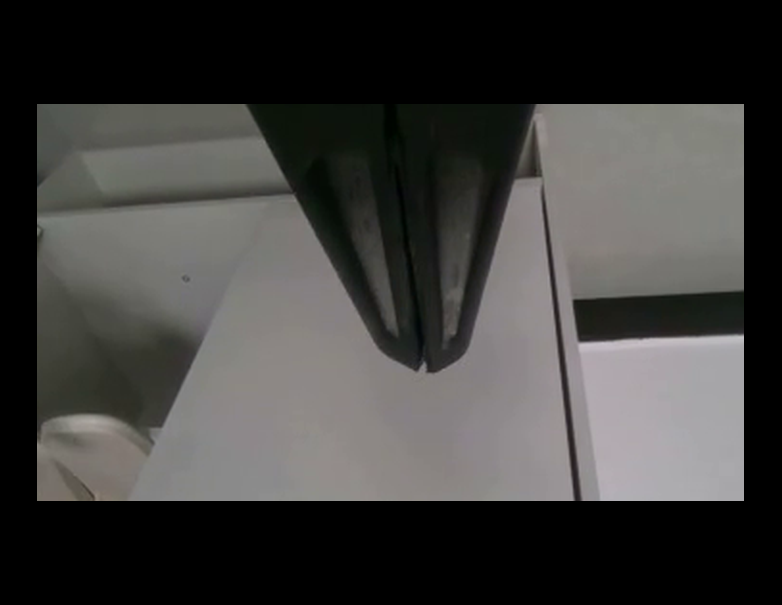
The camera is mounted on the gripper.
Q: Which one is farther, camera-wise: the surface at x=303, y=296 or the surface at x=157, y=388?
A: surface at x=157, y=388
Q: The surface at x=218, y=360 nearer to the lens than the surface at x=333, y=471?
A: no
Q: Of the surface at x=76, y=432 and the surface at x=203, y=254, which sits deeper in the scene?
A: surface at x=203, y=254
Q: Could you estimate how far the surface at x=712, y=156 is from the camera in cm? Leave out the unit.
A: 53.2
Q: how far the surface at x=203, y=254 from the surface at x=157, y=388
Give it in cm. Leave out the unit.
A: 18.0
